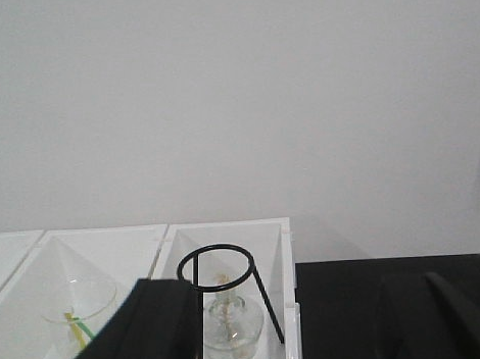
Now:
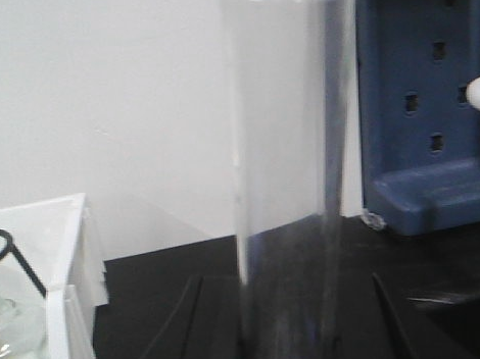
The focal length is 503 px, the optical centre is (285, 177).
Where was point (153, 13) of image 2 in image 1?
[358, 77]
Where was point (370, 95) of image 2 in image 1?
out of view
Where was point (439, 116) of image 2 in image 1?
out of view
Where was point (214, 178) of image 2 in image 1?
[383, 211]
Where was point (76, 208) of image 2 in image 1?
[286, 232]
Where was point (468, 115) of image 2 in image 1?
out of view
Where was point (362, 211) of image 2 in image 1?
out of view
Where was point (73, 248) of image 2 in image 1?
[291, 271]
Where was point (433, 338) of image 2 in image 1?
on the gripper
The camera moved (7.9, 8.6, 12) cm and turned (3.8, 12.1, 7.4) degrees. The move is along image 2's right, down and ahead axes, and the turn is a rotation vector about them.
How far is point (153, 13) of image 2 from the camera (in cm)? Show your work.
In image 1: (358, 77)
Lens distortion: small
Corrected for the turn = (358, 77) rotated by (-3.8, -12.1, -7.4) degrees = (240, 110)
Parallax in y = 110 − 13 = 97 px
Pixels from centre = 110 − 177 = -67 px
Depth = (focal length × move down − pixels from centre × move ahead) / parallax = (503 × 8.6 − (-67) × 12) / 97 = (4325.8 − (-804)) / 97 = 5129.8 / 97 = 52.9 cm
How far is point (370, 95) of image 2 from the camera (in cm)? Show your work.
In image 1: out of view, so can't triangulate
Depth ≈ 58.8 cm
